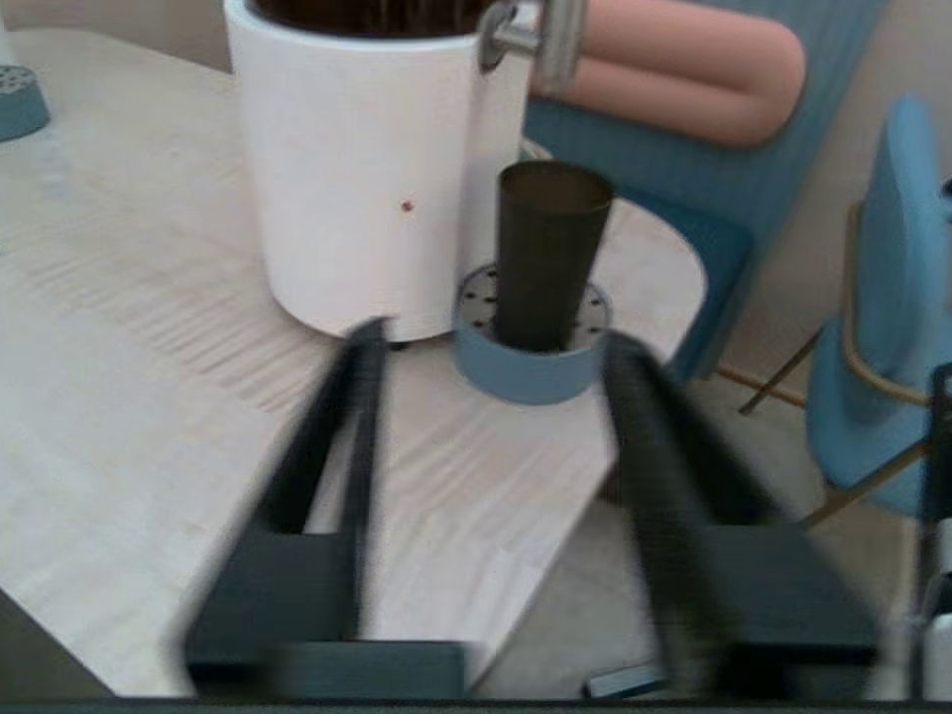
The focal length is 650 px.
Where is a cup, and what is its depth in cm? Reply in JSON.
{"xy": [535, 226], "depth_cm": 41.8}
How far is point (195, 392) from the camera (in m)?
0.518
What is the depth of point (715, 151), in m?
1.311
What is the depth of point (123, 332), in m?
0.573
